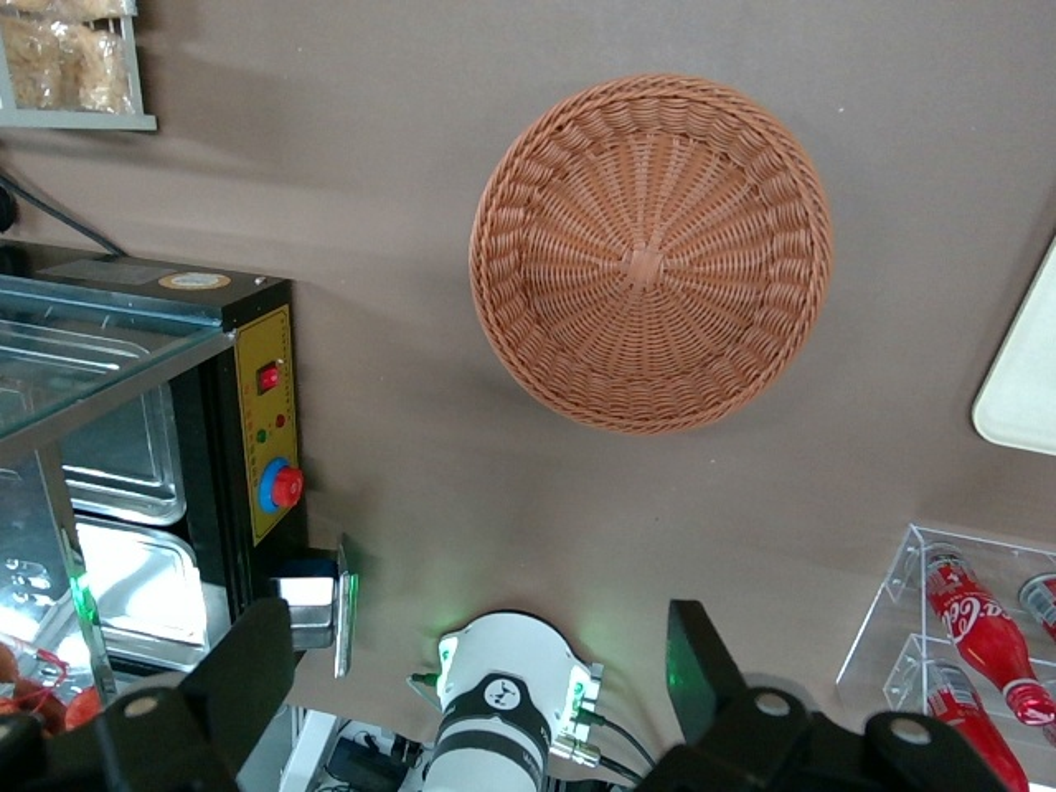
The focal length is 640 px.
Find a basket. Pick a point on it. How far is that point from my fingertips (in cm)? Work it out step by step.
Where the fingertips would meet: at (484, 609), depth ≈ 16.3 cm
Basket: at (650, 246), depth ≈ 56.3 cm
Ahead = object depth − fingertip depth = 56.3 − 16.3 = 40.0 cm
Right of the fingertips ≈ 11.6 cm
Down from the fingertips ≈ -19.1 cm
Total distance = √(ahead² + right² + down²) = √(40.0² + 11.6² + (-19.1)²) = 45.8 cm
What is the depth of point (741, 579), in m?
0.692
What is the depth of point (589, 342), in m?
0.603
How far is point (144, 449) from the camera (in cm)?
59.5
